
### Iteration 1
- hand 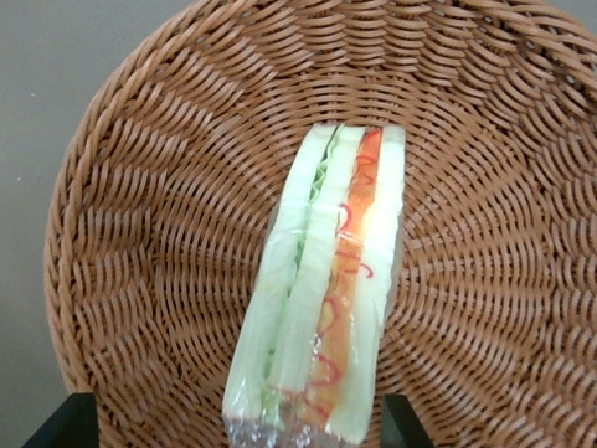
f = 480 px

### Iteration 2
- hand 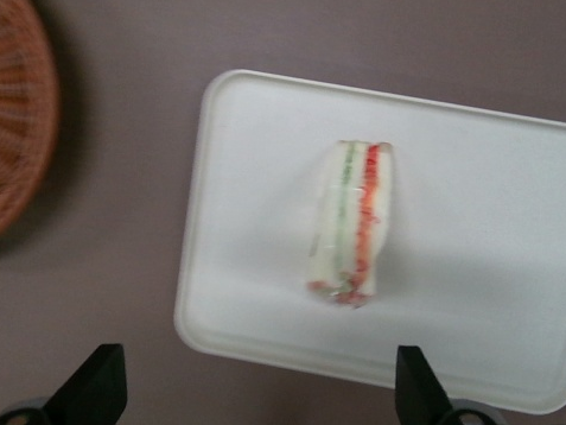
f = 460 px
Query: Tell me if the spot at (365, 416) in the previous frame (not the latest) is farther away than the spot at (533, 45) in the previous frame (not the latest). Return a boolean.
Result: False
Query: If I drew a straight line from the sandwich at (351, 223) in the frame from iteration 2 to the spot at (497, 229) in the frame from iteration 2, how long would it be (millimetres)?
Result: 132 mm.
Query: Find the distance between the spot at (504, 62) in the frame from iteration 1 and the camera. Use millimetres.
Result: 226 mm.
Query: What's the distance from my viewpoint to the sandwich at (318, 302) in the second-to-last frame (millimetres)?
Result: 169 mm.
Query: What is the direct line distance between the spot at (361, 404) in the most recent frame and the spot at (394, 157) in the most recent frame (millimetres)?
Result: 236 mm.
